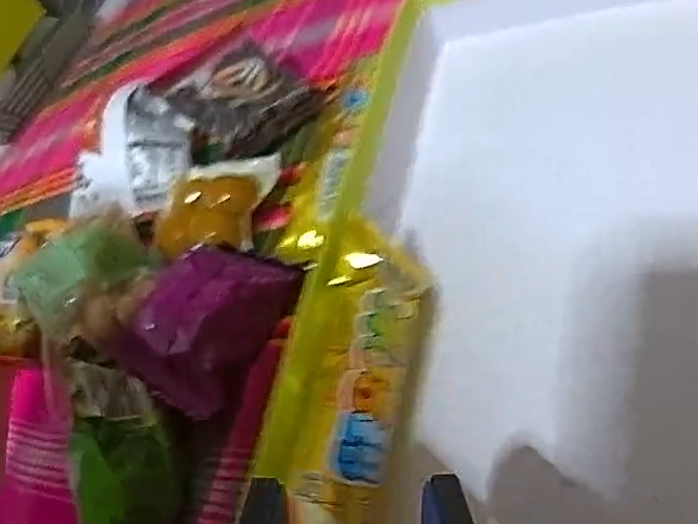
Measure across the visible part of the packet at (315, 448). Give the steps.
Real span ~ 3.3 cm
Endpoints: (265, 438), (390, 464)
Span in pixels = sqrt((390 - 265)**2 + (464 - 438)**2) = 128 px
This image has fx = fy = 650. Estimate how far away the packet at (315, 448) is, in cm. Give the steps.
Depth = focal length * real span / span in pixels = 650 * 3.3 / 128 = 16.8 cm
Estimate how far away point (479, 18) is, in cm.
26.4
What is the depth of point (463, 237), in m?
0.21
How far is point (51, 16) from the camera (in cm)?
75.9
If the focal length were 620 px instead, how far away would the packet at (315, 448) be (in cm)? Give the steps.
Depth = focal length * real span / span in pixels = 620 * 3.3 / 128 = 16.0 cm
